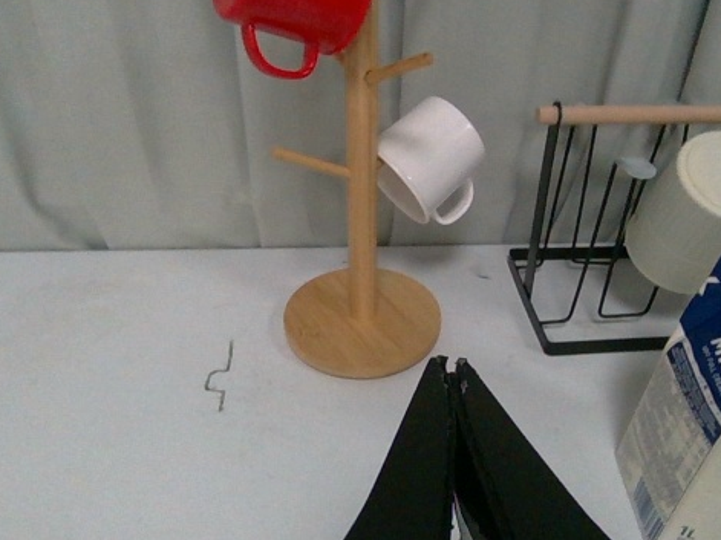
| the cup at pixel x=430, y=152 width (real) | 0.084 m |
| the wooden mug tree at pixel x=362, y=320 distance from the cup at pixel x=430, y=152 | 0.148 m |
